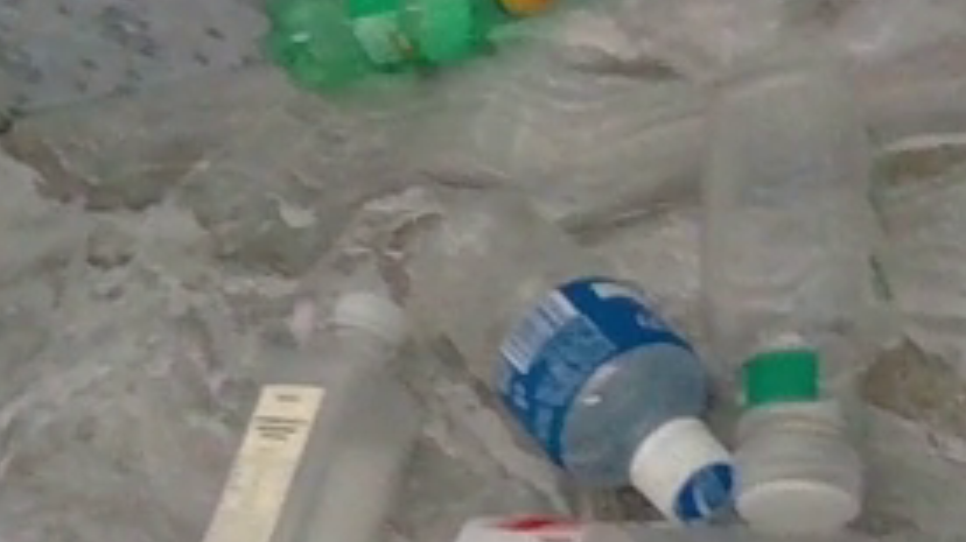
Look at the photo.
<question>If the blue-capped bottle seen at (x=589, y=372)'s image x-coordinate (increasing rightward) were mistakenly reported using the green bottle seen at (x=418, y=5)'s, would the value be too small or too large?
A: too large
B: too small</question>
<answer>B</answer>
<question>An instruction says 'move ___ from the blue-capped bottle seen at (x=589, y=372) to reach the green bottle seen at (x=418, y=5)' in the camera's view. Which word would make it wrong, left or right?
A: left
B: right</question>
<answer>B</answer>
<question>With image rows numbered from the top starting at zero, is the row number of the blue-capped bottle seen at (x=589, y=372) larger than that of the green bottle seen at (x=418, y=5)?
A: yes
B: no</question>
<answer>A</answer>
